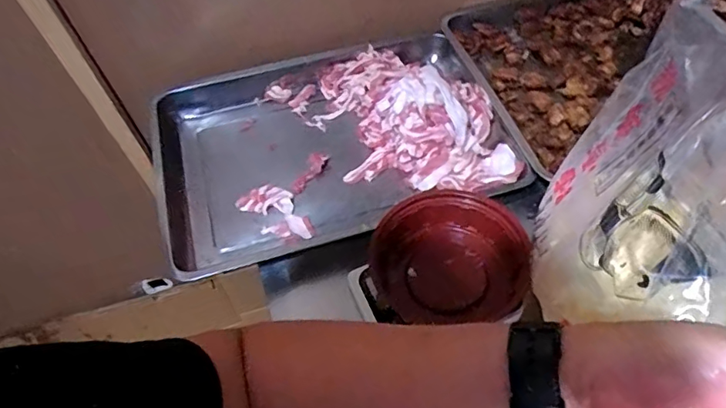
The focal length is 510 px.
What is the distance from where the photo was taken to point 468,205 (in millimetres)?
614

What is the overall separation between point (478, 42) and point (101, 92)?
2.056 ft

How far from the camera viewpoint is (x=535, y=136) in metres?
0.74

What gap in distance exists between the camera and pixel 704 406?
199 millimetres

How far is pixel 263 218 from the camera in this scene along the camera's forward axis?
71.2cm

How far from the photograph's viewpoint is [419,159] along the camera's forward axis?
71.5 cm

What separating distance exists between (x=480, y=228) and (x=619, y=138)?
204 mm

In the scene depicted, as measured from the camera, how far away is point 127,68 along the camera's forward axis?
84.1 centimetres

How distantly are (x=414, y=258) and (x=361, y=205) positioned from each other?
12.1 centimetres

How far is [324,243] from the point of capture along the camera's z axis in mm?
634

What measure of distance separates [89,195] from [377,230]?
615 millimetres

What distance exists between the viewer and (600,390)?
0.21m

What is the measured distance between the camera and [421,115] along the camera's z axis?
0.70 meters

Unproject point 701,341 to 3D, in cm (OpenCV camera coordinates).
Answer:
(13.4, 5.5, 20.4)

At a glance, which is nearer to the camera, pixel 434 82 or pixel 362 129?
pixel 434 82

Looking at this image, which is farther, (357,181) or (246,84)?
(246,84)

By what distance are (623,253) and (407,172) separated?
385 millimetres

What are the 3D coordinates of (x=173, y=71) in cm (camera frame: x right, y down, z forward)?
(-32.7, -22.9, 88.4)

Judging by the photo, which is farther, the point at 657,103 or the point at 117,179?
the point at 117,179

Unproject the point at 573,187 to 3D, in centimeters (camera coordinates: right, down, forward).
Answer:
(20.7, -1.6, 50.7)

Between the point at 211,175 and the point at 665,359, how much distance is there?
0.67 metres

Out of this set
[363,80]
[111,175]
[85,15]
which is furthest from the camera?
[111,175]

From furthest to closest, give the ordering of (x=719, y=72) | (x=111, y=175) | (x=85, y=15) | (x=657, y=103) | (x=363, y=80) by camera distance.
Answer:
(x=111, y=175)
(x=363, y=80)
(x=85, y=15)
(x=657, y=103)
(x=719, y=72)
